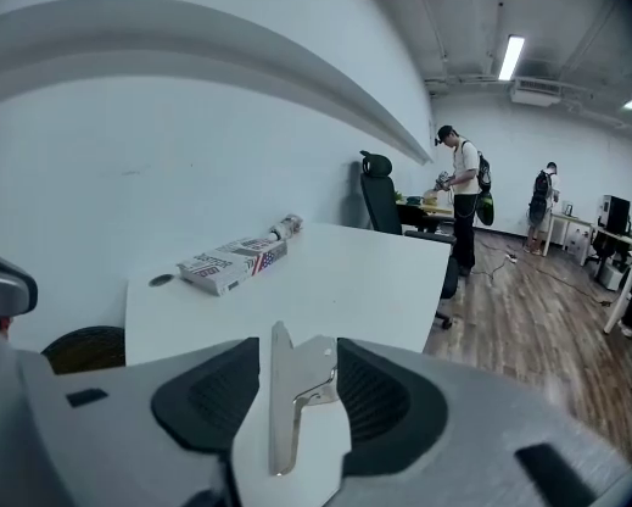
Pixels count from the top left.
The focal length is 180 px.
From the look of it, point [174, 200] is 43.2 cm from the camera.
In this image, the depth of the metal clip located at [281, 394] is roughly 16.0 cm.
The front-to-back separation from point [285, 323] back to point [263, 110] is 31.9 cm.
Point [417, 146] has a depth from the camera of 235.7 cm.
Point [279, 105] lies at roughly 63.6 cm from the camera.
Relative to the camera, point [448, 157] sits at a depth of 339.4 cm.
The z-distance from the camera to point [404, 148] is 221.2 cm.
